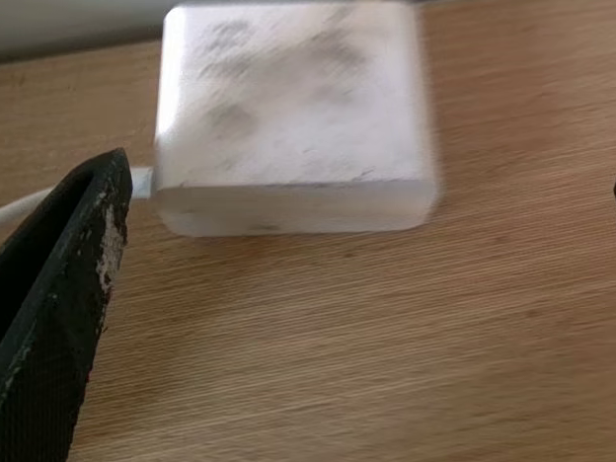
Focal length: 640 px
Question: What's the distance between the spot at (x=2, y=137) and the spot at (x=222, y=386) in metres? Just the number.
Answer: 0.098

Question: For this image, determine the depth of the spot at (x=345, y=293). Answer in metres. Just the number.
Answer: 0.168

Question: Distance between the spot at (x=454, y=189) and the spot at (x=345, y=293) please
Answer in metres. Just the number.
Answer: 0.044

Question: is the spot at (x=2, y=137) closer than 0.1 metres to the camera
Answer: nope

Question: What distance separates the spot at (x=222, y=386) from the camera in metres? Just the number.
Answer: 0.159

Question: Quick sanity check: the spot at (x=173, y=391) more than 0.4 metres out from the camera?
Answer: nope

